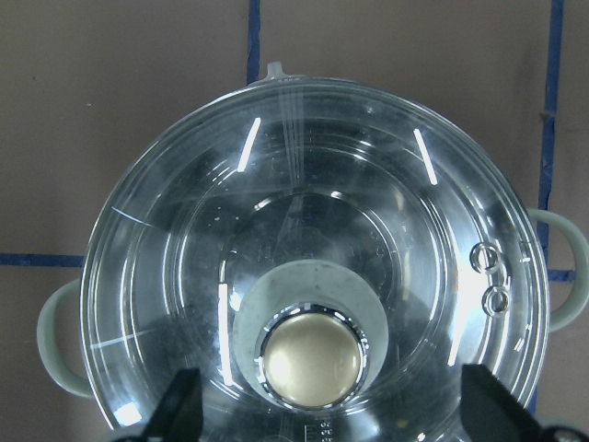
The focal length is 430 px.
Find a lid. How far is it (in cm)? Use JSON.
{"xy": [354, 292], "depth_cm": 18.8}
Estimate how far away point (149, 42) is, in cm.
34.3
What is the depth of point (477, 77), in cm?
34.1
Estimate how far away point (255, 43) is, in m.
0.342
